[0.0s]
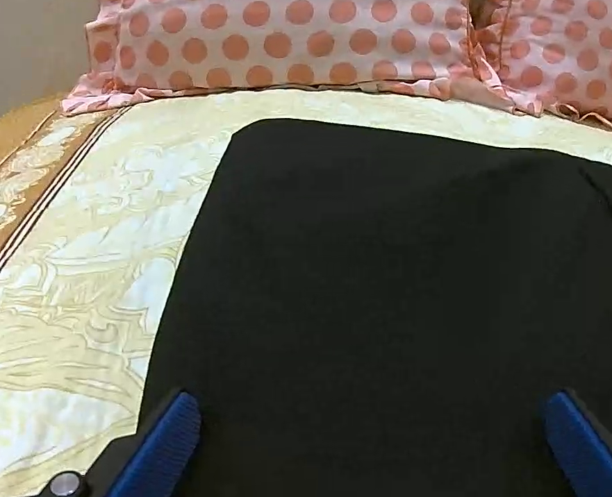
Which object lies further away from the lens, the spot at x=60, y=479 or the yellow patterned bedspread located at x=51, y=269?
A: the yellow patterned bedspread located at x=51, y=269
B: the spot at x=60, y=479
A
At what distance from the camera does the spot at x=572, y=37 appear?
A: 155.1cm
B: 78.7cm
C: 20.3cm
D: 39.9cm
D
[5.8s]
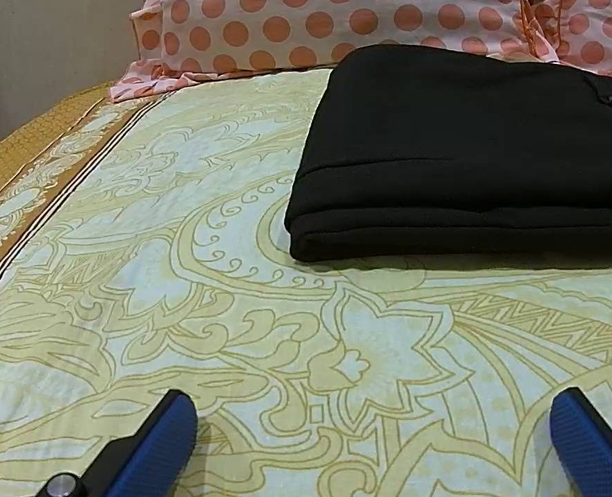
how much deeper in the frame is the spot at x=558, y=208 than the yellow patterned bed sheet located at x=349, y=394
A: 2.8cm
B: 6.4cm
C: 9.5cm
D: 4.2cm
A
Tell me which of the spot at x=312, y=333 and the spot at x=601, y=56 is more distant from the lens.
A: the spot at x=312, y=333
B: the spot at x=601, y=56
B
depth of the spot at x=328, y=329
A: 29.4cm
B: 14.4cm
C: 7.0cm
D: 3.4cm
B
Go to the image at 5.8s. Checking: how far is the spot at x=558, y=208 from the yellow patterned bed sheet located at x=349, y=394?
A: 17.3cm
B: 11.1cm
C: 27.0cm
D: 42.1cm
B
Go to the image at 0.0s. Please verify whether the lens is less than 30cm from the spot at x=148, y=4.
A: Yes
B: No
B
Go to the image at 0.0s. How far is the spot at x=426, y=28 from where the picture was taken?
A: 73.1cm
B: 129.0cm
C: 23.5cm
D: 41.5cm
D
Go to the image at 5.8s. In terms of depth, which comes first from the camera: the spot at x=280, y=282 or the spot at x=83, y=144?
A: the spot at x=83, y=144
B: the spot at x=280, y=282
B
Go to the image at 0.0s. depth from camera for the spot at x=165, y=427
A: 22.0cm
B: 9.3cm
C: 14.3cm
B
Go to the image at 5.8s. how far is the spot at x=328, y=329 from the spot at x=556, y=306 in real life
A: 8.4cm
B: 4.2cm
A
